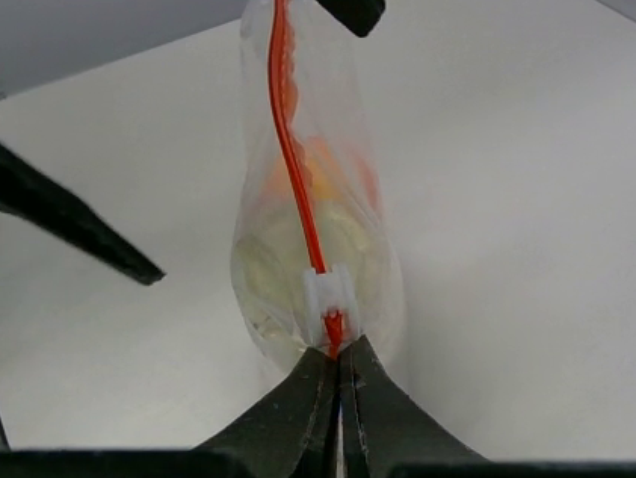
I want to know how far the surface at (52,59) is from the camera.
67.5 centimeters
Can you tell if the surface at (531,404) is closer to the camera than the surface at (192,50)?
yes
How far off is the surface at (5,366) from the surface at (531,404)?
34.4 centimeters
